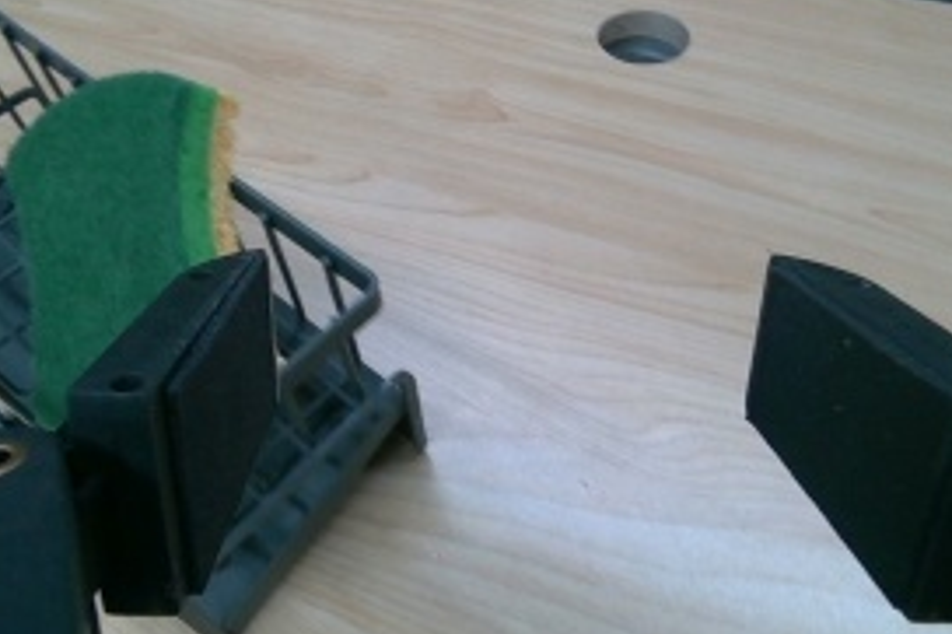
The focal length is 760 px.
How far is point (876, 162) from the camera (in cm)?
34.8
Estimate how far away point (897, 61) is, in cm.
39.1
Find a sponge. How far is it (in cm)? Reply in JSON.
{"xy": [106, 225], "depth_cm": 20.8}
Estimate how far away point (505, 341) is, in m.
0.30
